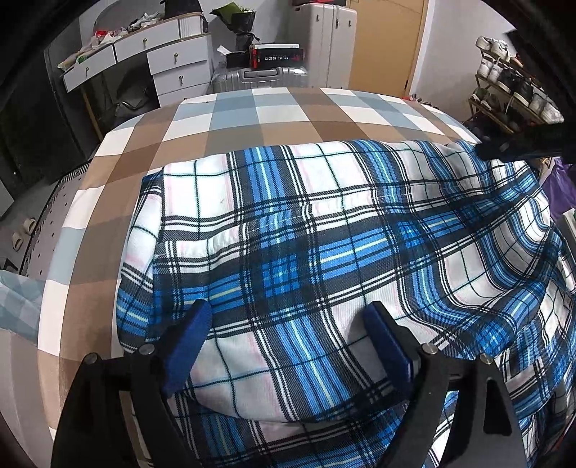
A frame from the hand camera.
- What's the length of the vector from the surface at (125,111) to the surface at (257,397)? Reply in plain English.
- My estimate is 147.1 cm.
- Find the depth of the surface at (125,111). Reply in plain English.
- I'd say 84.8 cm.
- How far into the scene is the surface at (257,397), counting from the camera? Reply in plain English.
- Around 7.5 cm.
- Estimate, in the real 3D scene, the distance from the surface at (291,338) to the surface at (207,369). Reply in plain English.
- Roughly 4.0 cm.
